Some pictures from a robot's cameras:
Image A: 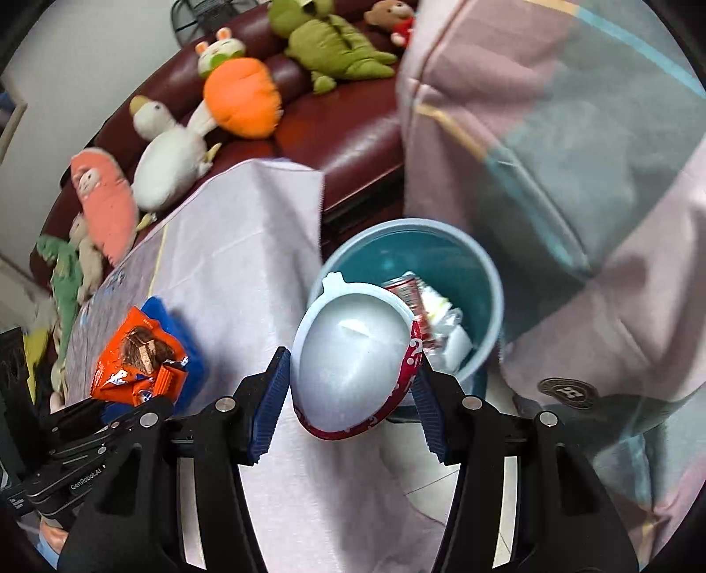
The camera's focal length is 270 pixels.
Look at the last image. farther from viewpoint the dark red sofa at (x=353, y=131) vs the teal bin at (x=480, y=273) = dark red sofa
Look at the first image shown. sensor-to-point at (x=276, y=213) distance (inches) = 16.5
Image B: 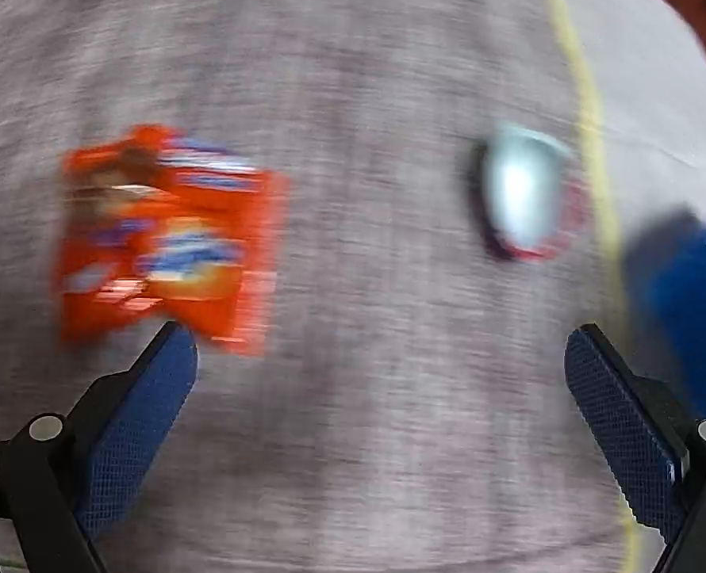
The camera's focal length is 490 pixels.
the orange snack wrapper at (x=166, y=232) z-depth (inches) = 6.4
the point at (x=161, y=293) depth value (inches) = 6.5
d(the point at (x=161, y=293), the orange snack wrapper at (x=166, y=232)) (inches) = 0.9
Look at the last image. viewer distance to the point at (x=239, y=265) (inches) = 6.7
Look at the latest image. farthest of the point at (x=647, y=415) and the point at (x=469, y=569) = point at (x=469, y=569)
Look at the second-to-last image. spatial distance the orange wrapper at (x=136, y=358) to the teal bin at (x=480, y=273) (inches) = 14.0
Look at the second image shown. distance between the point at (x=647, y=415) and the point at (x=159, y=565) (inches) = 6.6
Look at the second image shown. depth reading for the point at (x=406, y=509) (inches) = 7.4
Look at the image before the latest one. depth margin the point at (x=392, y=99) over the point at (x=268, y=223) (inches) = 6.1
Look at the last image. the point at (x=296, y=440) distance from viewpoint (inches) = 7.3
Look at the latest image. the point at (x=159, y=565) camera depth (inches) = 6.0
